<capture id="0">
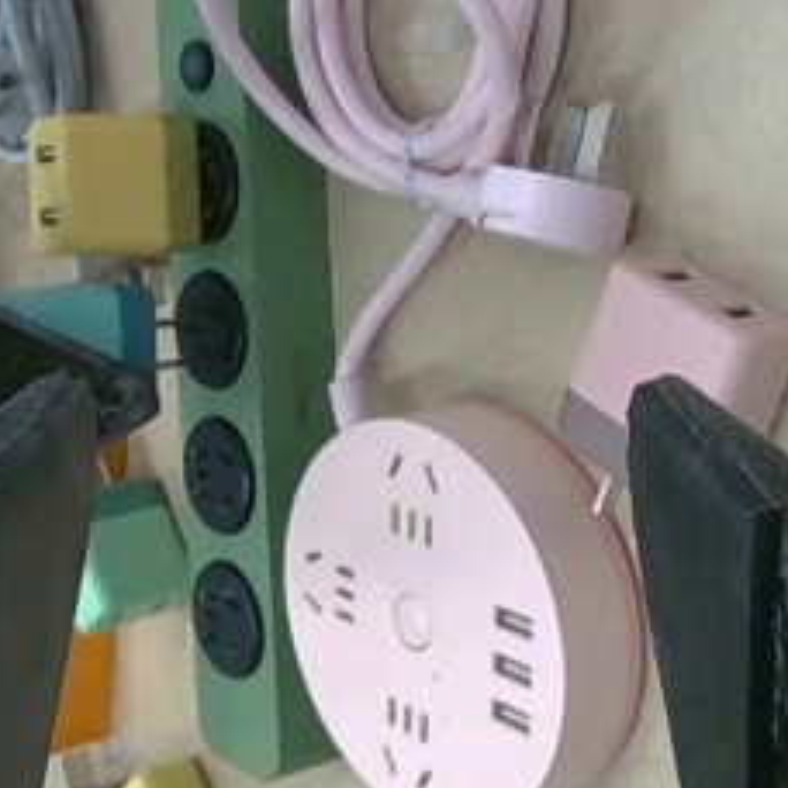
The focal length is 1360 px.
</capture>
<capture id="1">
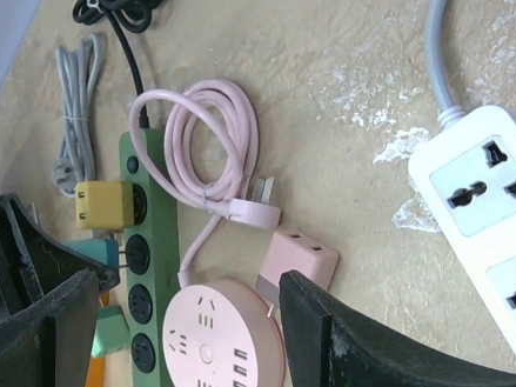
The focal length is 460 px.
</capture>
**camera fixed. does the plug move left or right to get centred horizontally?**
Right

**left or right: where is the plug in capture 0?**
Left

